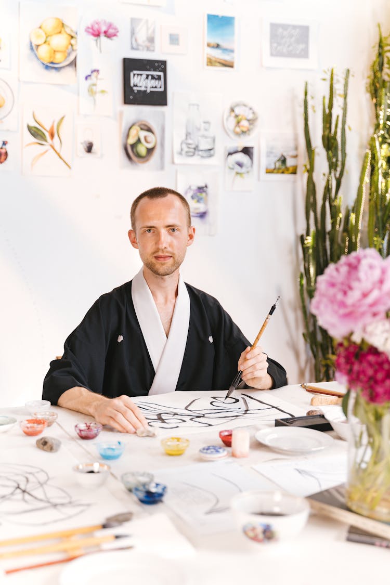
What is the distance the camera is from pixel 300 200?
353 cm

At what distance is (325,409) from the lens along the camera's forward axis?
1.71m

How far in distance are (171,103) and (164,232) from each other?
124 cm

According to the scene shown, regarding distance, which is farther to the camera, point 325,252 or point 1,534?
point 325,252

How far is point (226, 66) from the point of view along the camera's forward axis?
3.32 m

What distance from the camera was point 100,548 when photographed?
956 millimetres

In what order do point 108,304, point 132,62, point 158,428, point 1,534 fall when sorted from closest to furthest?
1. point 1,534
2. point 158,428
3. point 108,304
4. point 132,62

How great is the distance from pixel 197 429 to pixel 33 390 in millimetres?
1712

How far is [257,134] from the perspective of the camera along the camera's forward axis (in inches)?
134

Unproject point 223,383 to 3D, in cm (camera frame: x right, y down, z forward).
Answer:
(11, 34, 234)

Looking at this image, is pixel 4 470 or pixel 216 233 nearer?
pixel 4 470

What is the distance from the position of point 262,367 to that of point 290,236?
1710 millimetres

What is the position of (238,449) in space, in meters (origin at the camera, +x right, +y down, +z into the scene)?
(0.10, 0.35, 1.39)

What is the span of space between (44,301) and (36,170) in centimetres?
64

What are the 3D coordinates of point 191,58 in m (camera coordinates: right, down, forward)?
(-0.02, -1.22, 3.26)

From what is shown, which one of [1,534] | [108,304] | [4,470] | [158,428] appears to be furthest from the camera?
[108,304]

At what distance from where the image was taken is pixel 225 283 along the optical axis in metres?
3.42

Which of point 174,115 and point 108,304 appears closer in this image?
point 108,304

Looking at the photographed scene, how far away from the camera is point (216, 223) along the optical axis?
11.1 feet

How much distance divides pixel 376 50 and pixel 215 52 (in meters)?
0.97

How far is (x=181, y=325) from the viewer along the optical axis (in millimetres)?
2273

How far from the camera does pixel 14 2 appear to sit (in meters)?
2.97

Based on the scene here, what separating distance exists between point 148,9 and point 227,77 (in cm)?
53
